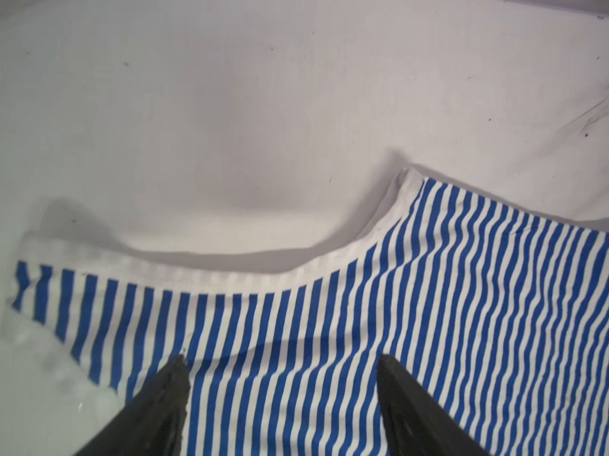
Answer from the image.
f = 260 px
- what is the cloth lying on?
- a pale, scuffed flat surface
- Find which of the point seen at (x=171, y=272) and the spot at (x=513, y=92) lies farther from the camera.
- The spot at (x=513, y=92), I'd say.
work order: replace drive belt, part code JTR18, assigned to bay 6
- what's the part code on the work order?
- the part code is JTR18.
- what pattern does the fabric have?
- blue and white stripes
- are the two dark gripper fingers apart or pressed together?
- they're apart, with a clear gap between them.
